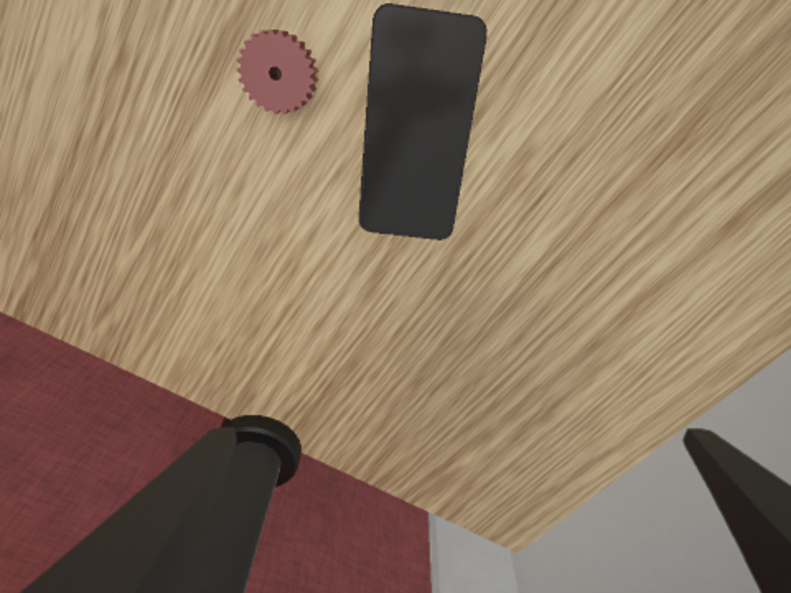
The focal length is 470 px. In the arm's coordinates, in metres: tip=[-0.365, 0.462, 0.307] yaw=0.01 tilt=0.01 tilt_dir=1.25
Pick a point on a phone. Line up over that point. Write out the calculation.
Phone: at (419, 119)
Where the gripper would land: (423, 147)
Gap right in the image: about -0.004 m
Gap up in the image: about 0.019 m
Image right, in the arm's axes = (cos(yaw), sin(yaw)) = (cos(0.01), sin(0.01)) = (1.000, 0.010)
Image up, in the arm's axes = (-sin(yaw), cos(yaw)) = (-0.010, 1.000)
Move = gap right * image right + gap up * image up = -0.004 * (1.000, 0.010) + 0.019 * (-0.010, 1.000) = (-0.004, 0.019) m
Target = tip + move = (-0.365, 0.462) + (-0.004, 0.019) = (-0.369, 0.481) m
Length of the move = sqrt((-0.004)^2 + 0.019^2) = 0.019 m
Lined up before the move (within 0.02 m)? 0.019 < 0.02, so yes
